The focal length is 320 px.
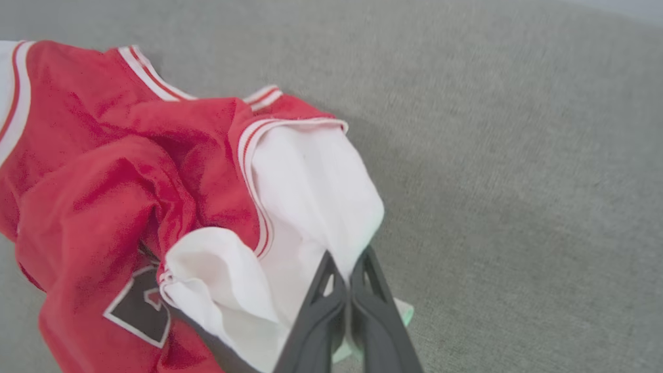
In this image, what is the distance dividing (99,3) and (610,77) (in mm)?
481

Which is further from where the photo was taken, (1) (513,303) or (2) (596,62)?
(2) (596,62)

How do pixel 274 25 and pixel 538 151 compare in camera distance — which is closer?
pixel 538 151

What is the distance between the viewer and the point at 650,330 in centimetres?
17.4

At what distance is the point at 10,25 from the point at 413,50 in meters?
0.487

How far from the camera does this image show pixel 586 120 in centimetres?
21.5

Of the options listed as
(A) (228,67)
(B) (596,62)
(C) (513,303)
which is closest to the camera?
(C) (513,303)

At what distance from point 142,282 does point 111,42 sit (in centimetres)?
26.4

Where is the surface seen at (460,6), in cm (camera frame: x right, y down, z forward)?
(10.4, -14.5, 26.3)

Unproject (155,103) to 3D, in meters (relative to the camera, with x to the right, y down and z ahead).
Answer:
(-0.122, -0.058, 0.229)

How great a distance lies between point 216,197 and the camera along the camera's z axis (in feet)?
0.648

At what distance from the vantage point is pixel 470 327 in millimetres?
191

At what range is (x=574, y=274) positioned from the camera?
0.618ft

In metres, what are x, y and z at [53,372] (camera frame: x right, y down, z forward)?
(-0.227, 0.152, 0.257)

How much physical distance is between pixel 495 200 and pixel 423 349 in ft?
0.341

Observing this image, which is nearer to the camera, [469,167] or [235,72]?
[469,167]

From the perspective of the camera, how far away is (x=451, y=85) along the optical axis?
23.9 cm

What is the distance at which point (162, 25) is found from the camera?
31.7 cm

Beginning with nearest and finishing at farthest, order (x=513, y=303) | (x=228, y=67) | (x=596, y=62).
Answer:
(x=513, y=303) < (x=596, y=62) < (x=228, y=67)

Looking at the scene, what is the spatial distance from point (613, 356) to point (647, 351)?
20 mm

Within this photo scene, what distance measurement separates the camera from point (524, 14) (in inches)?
9.90

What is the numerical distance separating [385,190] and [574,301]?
0.131 m

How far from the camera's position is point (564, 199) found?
201mm
